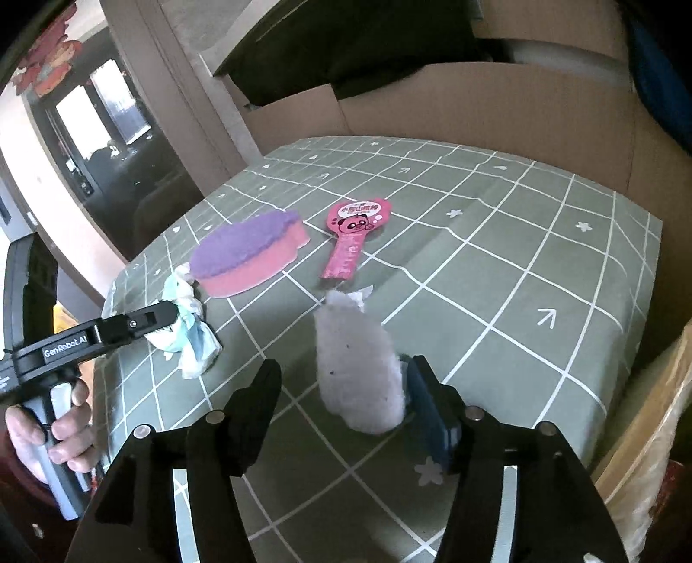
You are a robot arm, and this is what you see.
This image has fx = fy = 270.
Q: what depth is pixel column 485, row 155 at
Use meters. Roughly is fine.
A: 0.23 m
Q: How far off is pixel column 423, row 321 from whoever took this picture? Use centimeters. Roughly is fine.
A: 14 cm
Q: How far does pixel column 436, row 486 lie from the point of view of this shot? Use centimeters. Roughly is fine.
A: 8 cm
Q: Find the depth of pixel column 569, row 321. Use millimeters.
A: 104 mm
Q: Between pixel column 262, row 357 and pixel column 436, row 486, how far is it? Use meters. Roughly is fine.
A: 0.12 m
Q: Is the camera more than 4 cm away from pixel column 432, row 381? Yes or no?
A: yes
